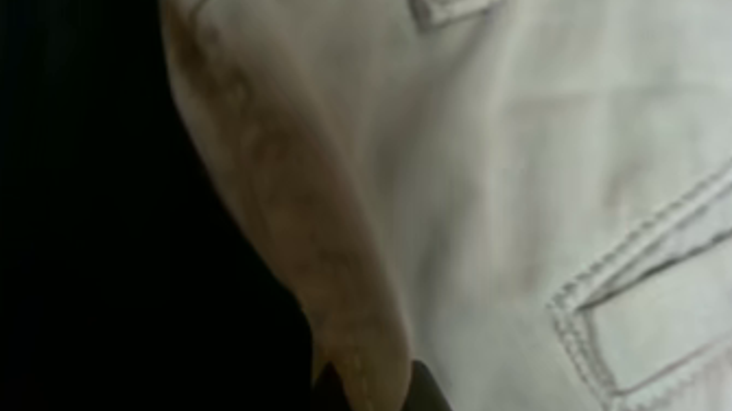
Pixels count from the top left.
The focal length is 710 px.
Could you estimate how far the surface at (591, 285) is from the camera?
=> The camera is 9.7 centimetres from the surface at (591, 285).
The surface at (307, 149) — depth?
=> Somewhere near 9.1 centimetres.
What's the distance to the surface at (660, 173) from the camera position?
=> Estimated at 10.1 centimetres.
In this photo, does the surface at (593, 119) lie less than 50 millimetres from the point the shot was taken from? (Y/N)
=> N
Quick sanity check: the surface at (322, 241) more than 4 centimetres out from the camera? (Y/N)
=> Y
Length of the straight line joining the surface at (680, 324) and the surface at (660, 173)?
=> I get 2.2 centimetres.
